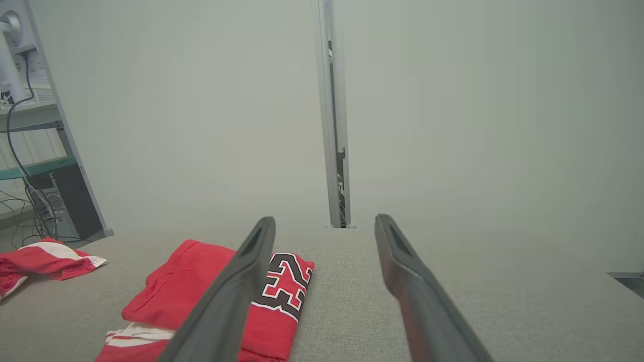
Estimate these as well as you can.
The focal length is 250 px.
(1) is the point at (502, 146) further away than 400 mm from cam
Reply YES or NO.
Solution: YES
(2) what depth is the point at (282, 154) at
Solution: approx. 803 mm
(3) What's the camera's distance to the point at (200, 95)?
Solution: approx. 789 mm
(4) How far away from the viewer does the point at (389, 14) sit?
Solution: approx. 643 mm
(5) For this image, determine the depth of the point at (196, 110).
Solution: approx. 806 mm
